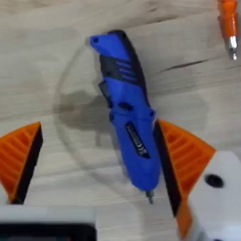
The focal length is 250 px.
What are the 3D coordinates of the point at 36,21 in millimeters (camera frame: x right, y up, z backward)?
(-107, 127, -301)

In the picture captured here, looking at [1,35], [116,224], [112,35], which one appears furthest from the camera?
[116,224]

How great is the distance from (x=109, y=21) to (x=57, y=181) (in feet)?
0.754

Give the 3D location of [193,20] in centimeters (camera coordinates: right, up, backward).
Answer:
(8.8, 12.4, -31.3)

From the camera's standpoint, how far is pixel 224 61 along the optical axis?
326 mm

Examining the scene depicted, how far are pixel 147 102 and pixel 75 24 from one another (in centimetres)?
13.5

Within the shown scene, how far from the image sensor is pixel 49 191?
1.150ft

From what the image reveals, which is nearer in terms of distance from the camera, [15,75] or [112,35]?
[112,35]

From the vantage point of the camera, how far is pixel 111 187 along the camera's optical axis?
35.4 cm

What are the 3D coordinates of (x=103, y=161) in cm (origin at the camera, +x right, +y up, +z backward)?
(-2.5, -5.8, -34.5)

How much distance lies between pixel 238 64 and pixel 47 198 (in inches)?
12.47

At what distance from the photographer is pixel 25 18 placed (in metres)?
0.299

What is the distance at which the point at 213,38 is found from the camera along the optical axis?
31.9cm

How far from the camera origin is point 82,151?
34.0 centimetres

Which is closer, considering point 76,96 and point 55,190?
point 76,96

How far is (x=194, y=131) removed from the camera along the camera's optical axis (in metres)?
0.343

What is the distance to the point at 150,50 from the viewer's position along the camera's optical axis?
31.7 centimetres

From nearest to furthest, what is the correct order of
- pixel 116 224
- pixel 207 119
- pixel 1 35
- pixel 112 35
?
pixel 112 35, pixel 1 35, pixel 207 119, pixel 116 224

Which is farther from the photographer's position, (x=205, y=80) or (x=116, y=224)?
(x=116, y=224)

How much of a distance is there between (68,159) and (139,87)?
0.142 m

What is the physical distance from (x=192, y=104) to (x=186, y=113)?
0.56 inches

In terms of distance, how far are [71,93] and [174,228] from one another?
0.813 ft

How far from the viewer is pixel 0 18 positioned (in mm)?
297
